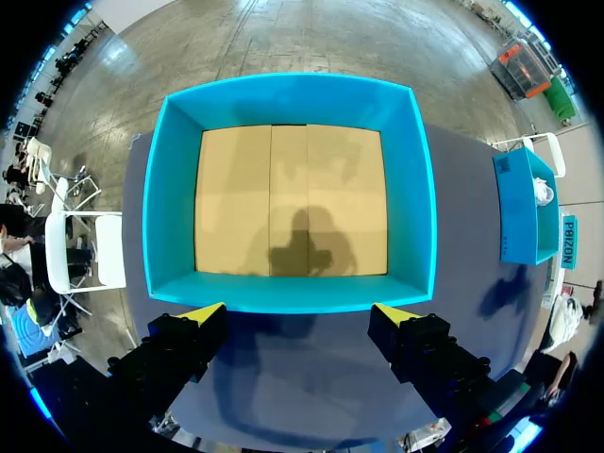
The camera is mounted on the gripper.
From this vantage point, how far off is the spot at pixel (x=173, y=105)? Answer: 8.7in.
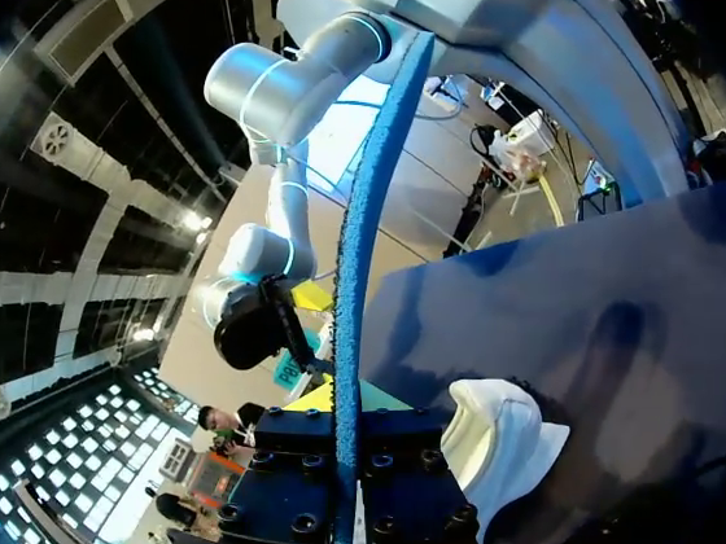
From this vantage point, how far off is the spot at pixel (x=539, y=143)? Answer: 63.4in.
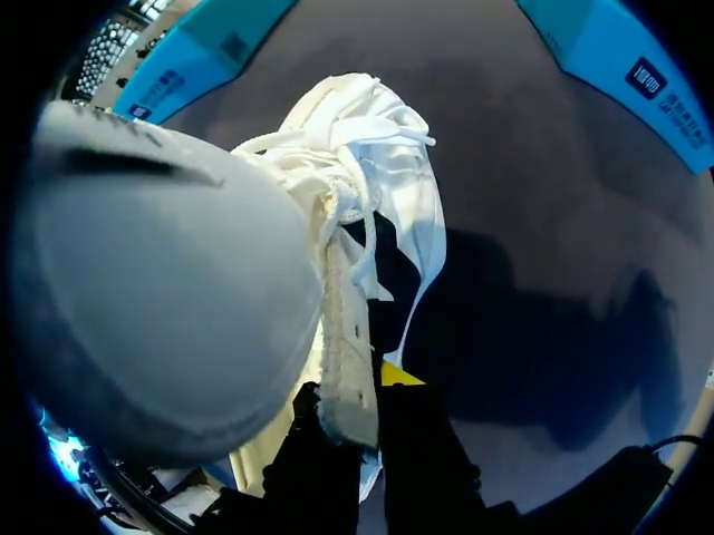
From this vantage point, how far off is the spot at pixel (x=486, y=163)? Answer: 5.5in.
